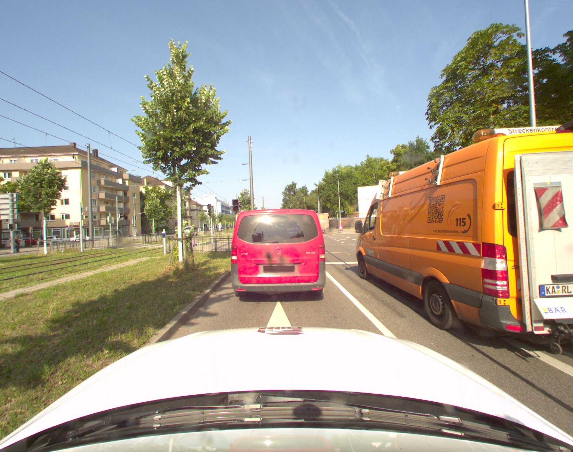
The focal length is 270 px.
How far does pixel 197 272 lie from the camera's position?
809 cm

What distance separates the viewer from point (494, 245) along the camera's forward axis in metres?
3.01

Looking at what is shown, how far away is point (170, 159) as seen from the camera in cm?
774

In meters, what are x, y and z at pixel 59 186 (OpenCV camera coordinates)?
(-15.47, -2.65, 18.04)

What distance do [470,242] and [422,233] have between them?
42.1 inches

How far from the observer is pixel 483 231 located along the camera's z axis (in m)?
3.20

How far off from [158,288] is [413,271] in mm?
5421

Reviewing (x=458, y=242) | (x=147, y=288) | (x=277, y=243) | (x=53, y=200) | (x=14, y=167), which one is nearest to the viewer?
(x=458, y=242)

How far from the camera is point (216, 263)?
10258mm

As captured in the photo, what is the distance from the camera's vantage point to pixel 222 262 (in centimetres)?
1081

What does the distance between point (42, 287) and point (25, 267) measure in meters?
7.58

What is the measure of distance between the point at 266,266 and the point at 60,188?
2061 centimetres

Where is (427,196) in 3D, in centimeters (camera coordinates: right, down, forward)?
(220, -46, 440)

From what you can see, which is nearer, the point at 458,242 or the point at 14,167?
the point at 458,242

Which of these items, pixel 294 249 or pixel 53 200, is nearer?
pixel 294 249

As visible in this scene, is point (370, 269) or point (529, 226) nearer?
point (529, 226)

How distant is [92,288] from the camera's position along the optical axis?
6.40 m

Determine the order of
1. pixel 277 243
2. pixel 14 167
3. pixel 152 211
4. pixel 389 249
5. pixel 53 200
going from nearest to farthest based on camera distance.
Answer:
pixel 277 243 → pixel 389 249 → pixel 53 200 → pixel 152 211 → pixel 14 167

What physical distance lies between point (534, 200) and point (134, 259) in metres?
14.3

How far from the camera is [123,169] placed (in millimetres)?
68295

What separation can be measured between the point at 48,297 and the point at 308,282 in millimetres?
5539

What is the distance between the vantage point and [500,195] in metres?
3.15

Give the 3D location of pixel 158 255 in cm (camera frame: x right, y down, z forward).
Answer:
(-688, 155, 1442)
